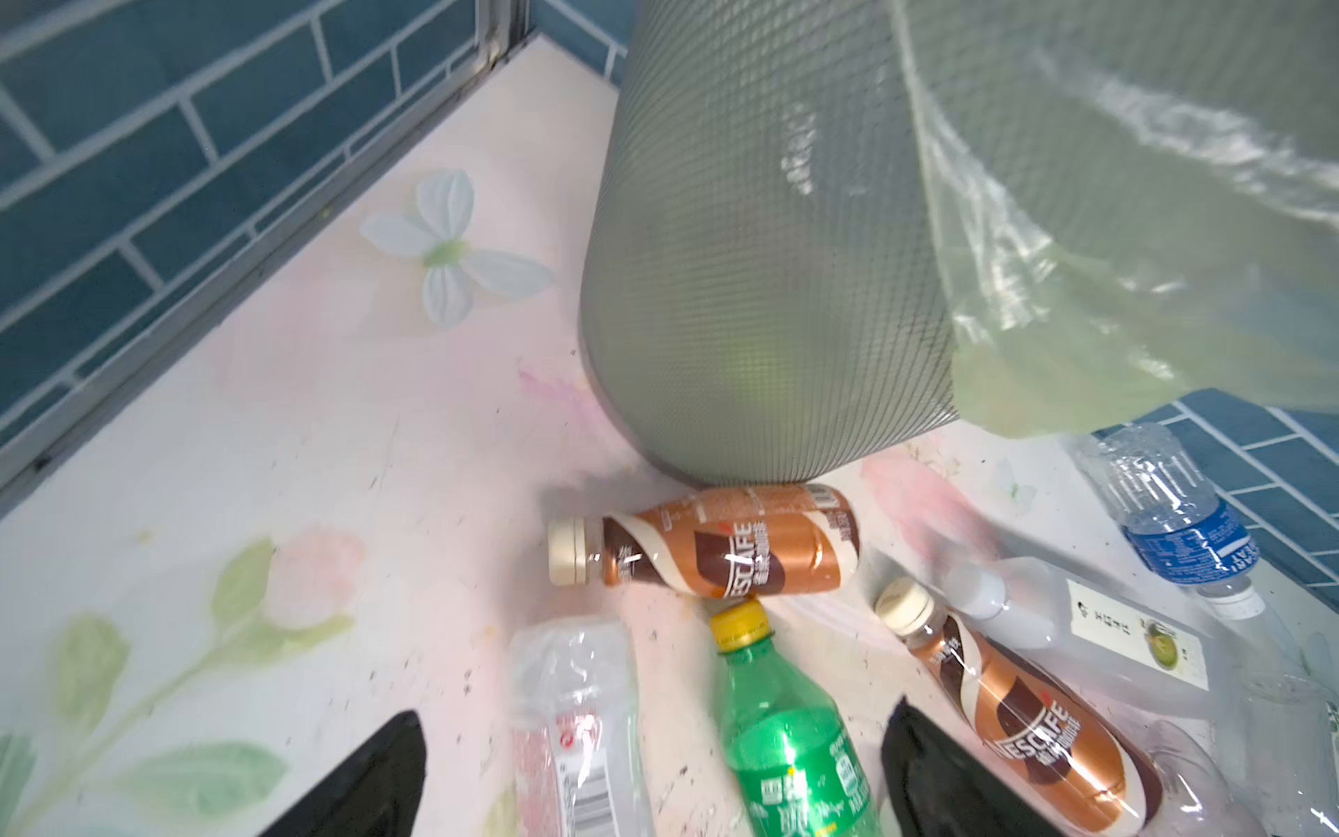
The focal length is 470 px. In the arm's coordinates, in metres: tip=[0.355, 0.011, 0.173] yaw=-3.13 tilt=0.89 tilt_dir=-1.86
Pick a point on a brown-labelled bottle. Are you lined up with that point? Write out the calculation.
Brown-labelled bottle: pixel (750, 538)
Going straight down, the gripper lands at: (551, 691)
Offset right in the image: about 0.094 m
Offset up in the image: about 0.064 m
Image right, in the arm's axes = (cos(yaw), sin(yaw)) = (cos(-3.13), sin(-3.13)) = (-1.000, -0.012)
Image up, in the arm's axes = (-sin(yaw), cos(yaw)) = (0.012, -1.000)
Move = offset right * image right + offset up * image up = 0.094 * (-1.000, -0.012) + 0.064 * (0.012, -1.000) = (-0.093, -0.065) m
Goal = tip + move = (0.355, 0.011) + (-0.093, -0.065) = (0.262, -0.054) m
Length of the move = sqrt((-0.093)^2 + (-0.065)^2) = 0.113 m
Lined up (within 0.02 m)? 0.113 >= 0.02, so no
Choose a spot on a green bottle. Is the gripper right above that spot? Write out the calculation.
Green bottle: pixel (792, 759)
Going straight down, the gripper lands at: (551, 691)
Offset right in the image: about 0.106 m
Offset up in the image: about -0.027 m
Image right, in the arm's axes = (cos(yaw), sin(yaw)) = (cos(-3.13), sin(-3.13)) = (-1.000, -0.012)
Image up, in the arm's axes = (-sin(yaw), cos(yaw)) = (0.012, -1.000)
Move = offset right * image right + offset up * image up = 0.106 * (-1.000, -0.012) + (-0.027) * (0.012, -1.000) = (-0.106, 0.026) m
Goal = tip + move = (0.355, 0.011) + (-0.106, 0.026) = (0.249, 0.037) m
Length of the move = sqrt((-0.106)^2 + 0.026^2) = 0.109 m
Lined up (within 0.02 m)? 0.109 >= 0.02, so no
